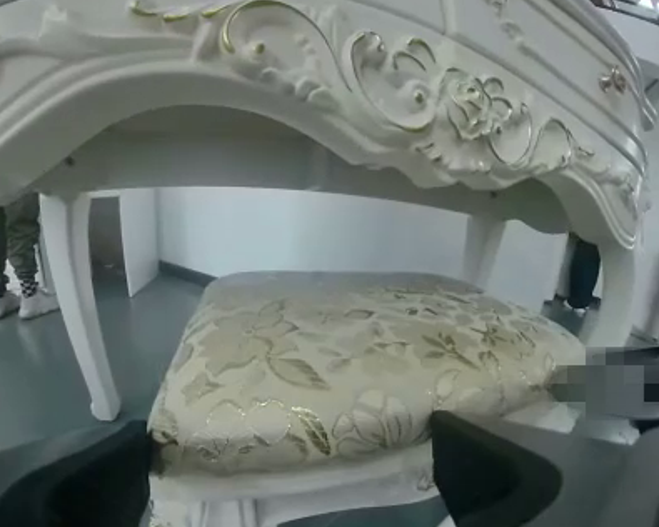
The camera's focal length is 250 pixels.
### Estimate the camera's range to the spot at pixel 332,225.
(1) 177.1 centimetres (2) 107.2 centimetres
(2)

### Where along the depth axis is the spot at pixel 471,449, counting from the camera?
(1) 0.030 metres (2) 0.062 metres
(2)

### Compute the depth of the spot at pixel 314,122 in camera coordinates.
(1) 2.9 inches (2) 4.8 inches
(2)

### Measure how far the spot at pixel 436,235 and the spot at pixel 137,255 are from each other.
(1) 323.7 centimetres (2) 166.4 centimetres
(2)

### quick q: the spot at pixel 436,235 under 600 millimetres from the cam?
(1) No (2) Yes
(1)

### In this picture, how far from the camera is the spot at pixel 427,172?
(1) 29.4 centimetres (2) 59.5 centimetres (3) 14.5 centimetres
(3)

